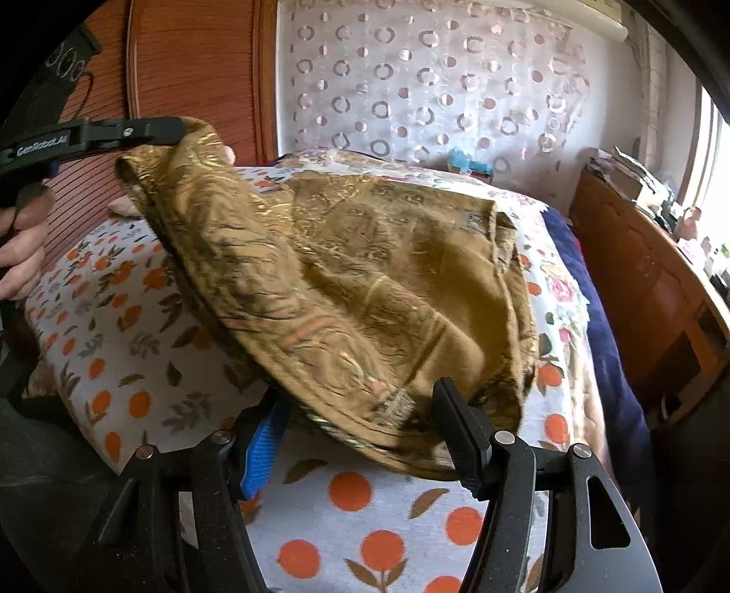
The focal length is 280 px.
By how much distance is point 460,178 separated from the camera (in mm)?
1453

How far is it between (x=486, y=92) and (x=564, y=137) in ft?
2.066

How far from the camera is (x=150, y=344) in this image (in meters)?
0.170

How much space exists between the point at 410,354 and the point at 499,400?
1.93 inches

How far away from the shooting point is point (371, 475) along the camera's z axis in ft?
0.406

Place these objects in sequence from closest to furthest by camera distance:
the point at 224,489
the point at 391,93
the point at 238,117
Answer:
the point at 224,489 < the point at 238,117 < the point at 391,93

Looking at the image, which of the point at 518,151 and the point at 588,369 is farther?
the point at 518,151

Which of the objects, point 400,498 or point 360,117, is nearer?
point 400,498

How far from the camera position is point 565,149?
1.421 metres

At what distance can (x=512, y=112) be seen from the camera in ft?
4.648

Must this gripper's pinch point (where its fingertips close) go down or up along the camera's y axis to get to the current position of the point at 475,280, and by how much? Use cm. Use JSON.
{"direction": "up", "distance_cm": 5.9}

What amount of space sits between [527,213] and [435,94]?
113.4cm

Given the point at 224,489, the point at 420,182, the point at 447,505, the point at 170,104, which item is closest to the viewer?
the point at 224,489

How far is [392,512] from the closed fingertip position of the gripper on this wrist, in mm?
59

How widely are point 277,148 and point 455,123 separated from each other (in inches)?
55.96

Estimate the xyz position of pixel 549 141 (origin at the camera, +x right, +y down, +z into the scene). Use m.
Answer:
(1.312, -1.224, 1.435)

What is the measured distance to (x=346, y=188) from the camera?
1.013 ft

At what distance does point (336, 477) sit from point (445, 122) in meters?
2.185

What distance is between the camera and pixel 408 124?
1.733m

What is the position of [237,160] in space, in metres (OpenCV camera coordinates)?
(-0.576, -0.718, 1.115)

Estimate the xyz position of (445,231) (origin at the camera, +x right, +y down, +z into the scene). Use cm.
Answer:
(7.1, -7.2, 23.4)

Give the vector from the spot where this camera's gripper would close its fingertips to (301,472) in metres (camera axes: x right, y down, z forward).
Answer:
(-0.030, 0.039, -0.007)

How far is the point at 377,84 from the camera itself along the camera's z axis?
1.563 m

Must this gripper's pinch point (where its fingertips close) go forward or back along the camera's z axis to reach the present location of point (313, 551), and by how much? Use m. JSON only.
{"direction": "back", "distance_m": 0.034}

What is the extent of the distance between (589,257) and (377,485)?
6.334 feet

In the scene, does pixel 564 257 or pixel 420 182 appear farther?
pixel 420 182

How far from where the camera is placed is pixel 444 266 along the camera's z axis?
0.652 ft
